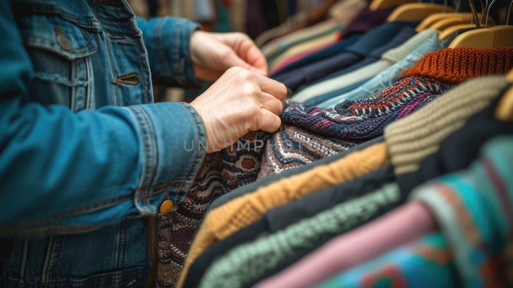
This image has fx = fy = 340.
**Along its longest axis, how long is the jacket cuff at [166, 152]?
(A) 4.6 centimetres
(B) 2.8 centimetres
(C) 12.9 centimetres
(D) 7.7 centimetres**
(C) 12.9 centimetres

**How far does the camera sit from the jacket cuff at [166, 152]?
(A) 11.6 centimetres
(B) 21.1 centimetres
(C) 38.2 centimetres**
(C) 38.2 centimetres

**How far does the wooden hanger at [415, 12] lie from the point of view of this shot?
(A) 44.2 centimetres
(B) 63.6 centimetres**
(B) 63.6 centimetres

